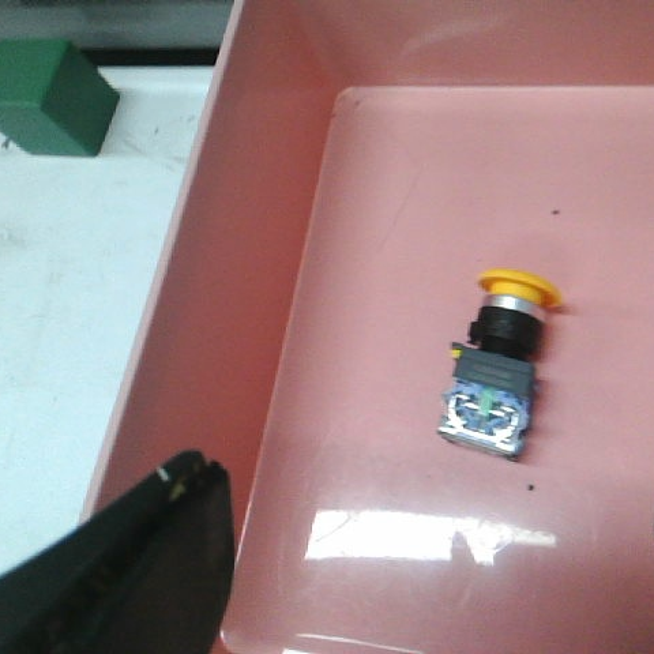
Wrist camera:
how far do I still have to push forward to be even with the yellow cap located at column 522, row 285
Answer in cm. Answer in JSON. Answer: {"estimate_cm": 17.8}
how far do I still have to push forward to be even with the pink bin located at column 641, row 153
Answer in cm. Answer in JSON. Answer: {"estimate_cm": 25.1}
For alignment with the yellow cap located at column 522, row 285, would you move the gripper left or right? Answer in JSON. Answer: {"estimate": "right"}
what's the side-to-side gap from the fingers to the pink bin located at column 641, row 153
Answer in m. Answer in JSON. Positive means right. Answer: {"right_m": 0.104}
